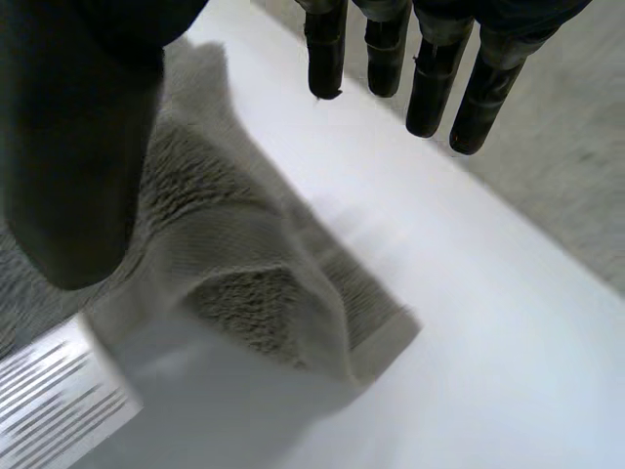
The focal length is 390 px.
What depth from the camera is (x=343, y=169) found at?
44.8 cm

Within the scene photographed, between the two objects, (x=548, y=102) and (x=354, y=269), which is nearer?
(x=354, y=269)

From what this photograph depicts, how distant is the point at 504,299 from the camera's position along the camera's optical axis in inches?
16.52

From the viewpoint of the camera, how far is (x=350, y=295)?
349 mm

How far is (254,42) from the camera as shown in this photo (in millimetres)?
555

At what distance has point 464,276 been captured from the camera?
418 millimetres

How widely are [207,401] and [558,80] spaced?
522mm

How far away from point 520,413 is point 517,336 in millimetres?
82

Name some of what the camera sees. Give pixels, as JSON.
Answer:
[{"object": "label", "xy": [59, 401]}]

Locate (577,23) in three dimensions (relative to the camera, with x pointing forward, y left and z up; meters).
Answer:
(0.439, -0.310, 0.239)

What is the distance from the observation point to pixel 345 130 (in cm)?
49.8

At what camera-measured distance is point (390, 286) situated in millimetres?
371

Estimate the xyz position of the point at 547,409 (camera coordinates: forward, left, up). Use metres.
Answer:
(0.349, -0.218, -0.163)

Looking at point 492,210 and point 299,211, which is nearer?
point 299,211

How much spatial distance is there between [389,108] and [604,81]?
0.865ft

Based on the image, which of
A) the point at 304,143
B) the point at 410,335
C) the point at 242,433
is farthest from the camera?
the point at 304,143

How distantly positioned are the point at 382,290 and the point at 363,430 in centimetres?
12.6

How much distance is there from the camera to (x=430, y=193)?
486mm
